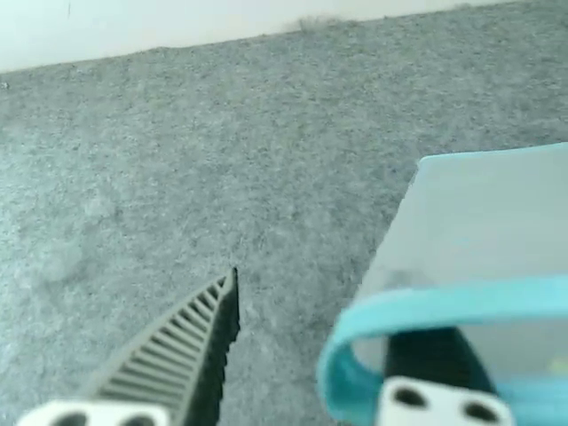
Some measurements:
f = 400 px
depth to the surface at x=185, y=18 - 34.5cm
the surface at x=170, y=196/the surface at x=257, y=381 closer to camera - The surface at x=257, y=381
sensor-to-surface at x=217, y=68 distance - 31.6cm
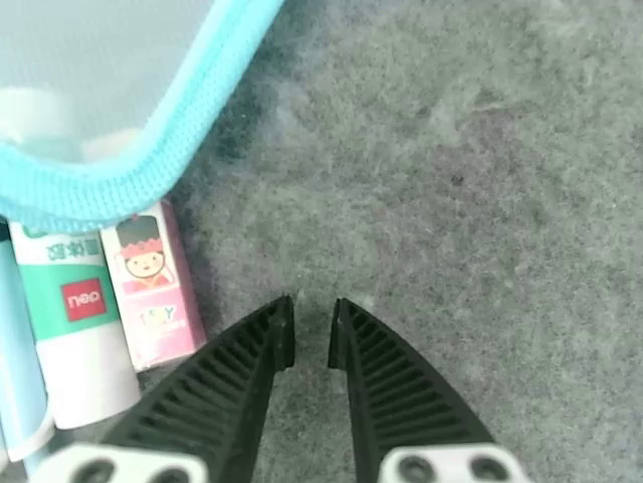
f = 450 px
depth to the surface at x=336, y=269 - 13.9cm
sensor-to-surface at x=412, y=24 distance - 14.2cm
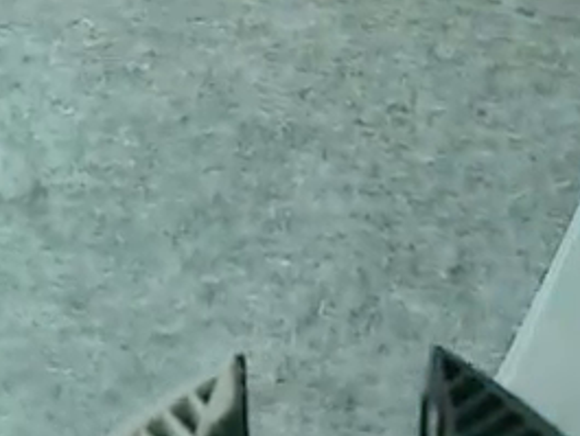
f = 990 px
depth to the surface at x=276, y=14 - 30.7cm
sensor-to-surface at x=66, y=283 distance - 26.0cm
